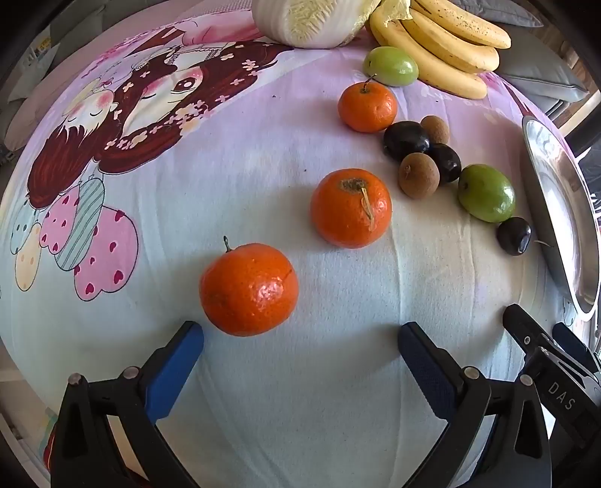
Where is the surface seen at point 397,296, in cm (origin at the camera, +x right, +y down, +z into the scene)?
(4.9, 1.9, 10.7)

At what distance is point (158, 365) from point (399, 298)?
4.39 inches

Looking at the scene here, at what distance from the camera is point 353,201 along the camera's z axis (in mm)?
88

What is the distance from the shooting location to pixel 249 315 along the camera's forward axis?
0.243 feet

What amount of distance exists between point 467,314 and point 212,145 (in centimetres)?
18.4

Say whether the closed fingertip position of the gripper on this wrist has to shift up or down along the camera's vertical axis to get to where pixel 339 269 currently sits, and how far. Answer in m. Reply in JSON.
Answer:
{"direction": "up", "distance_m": 0.029}

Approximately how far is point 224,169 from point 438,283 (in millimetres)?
136

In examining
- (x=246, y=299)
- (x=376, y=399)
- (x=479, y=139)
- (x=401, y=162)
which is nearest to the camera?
(x=246, y=299)

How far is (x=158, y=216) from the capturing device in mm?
113

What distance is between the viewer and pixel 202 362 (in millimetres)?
97

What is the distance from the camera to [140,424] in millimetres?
39

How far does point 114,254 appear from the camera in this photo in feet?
0.350

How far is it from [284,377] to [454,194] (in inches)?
5.92

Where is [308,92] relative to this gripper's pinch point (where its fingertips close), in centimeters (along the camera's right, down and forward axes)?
(0.7, -15.5, 0.5)

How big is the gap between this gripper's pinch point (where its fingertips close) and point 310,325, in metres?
0.028

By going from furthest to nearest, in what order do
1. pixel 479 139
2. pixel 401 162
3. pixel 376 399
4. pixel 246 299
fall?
pixel 479 139
pixel 401 162
pixel 376 399
pixel 246 299

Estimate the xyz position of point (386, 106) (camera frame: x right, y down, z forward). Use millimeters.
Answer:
(52, -90, 108)

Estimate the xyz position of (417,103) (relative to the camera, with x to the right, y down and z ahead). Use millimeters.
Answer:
(99, -130, 143)

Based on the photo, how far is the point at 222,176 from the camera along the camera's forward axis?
119mm

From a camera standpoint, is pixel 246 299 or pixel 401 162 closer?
pixel 246 299

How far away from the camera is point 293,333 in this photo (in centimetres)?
10.2

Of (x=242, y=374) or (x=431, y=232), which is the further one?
(x=431, y=232)

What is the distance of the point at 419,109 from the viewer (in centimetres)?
14.1

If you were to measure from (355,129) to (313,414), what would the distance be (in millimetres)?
162

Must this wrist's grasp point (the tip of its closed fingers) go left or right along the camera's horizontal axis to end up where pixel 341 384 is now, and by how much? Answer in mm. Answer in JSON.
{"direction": "right", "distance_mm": 20}

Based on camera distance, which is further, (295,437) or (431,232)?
(431,232)

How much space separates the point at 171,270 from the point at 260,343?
5.9cm
